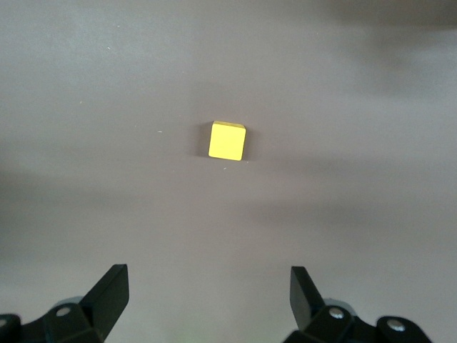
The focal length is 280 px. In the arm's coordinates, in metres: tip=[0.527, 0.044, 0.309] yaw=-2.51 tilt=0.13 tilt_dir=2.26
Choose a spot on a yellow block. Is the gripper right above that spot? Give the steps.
Yellow block: at (227, 140)
Where the gripper would land: (220, 162)
Offset right in the picture ≈ 0.012 m
Offset up in the picture ≈ 0.043 m
Picture right, in the arm's axes = (cos(yaw), sin(yaw)) = (cos(-2.51), sin(-2.51)) = (-0.807, -0.590)
Picture up, in the arm's axes = (-sin(yaw), cos(yaw)) = (0.590, -0.807)
Move = offset right × picture right + offset up × picture up = 0.012 × (-0.807, -0.590) + 0.043 × (0.590, -0.807) = (0.016, -0.042) m
Target = tip + move = (0.527, 0.044) + (0.016, -0.042) = (0.543, 0.002) m
Distance to move = √(0.016² + (-0.042)²) = 0.045 m
Lined up (within 0.02 m)? 0.045 ≥ 0.02, so no
